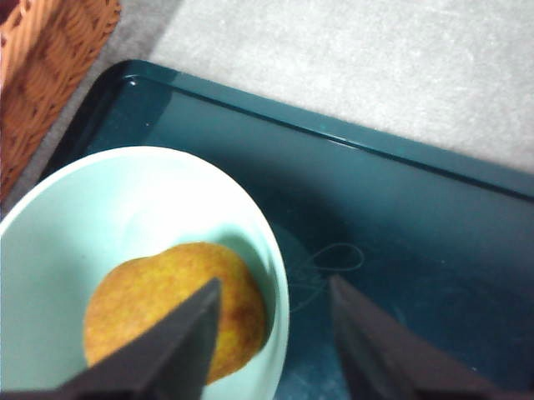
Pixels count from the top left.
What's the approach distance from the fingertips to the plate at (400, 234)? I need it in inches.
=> 1.9 inches
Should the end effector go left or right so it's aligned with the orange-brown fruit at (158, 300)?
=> left
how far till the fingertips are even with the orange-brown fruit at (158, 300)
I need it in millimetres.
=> 6 millimetres
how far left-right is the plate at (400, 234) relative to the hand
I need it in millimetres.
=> right by 56 millimetres
